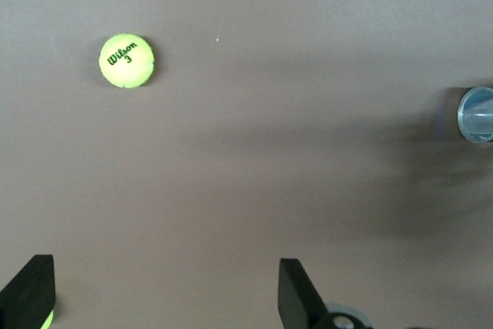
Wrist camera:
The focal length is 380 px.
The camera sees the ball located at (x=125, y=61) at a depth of 46.2 cm.
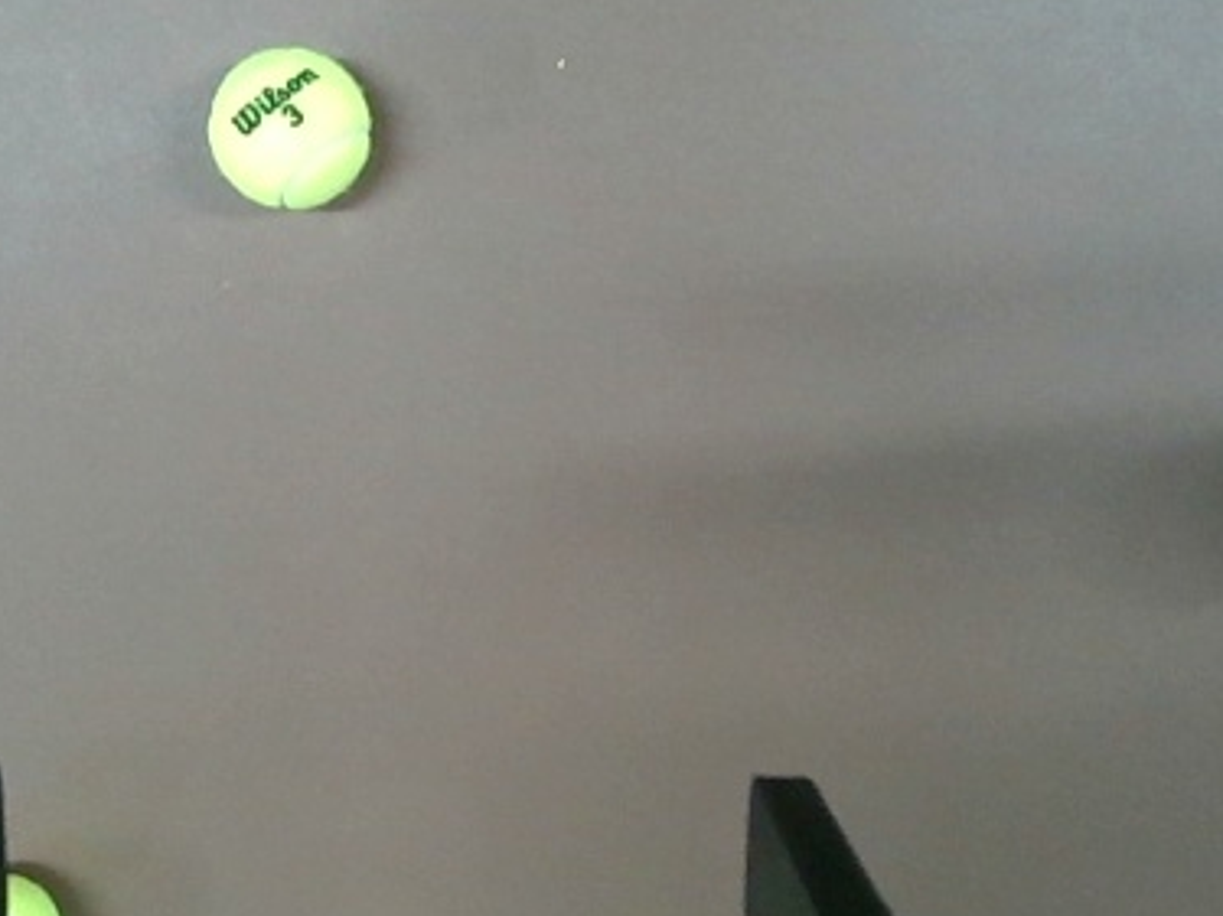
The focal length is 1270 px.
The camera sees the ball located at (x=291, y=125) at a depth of 51.5 cm.
